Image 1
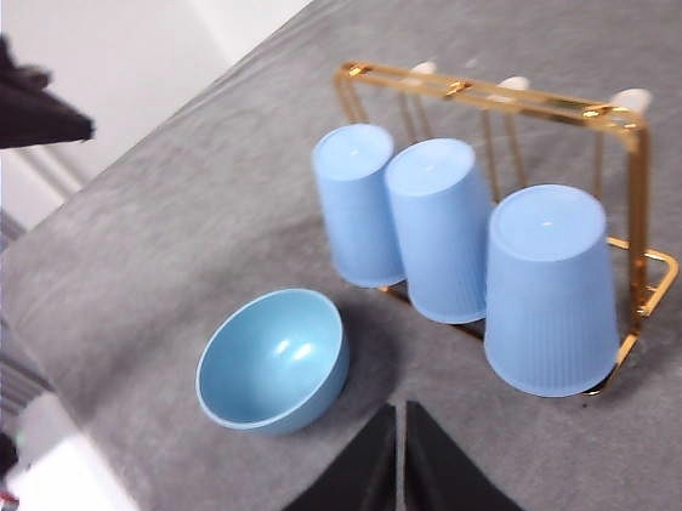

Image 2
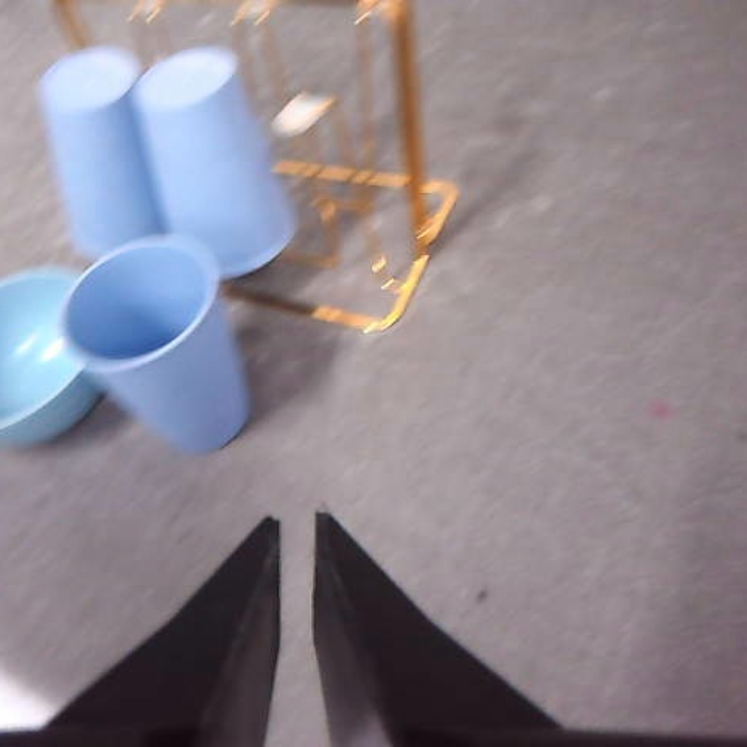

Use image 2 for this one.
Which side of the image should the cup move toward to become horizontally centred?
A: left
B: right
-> B
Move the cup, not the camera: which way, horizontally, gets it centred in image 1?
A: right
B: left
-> B
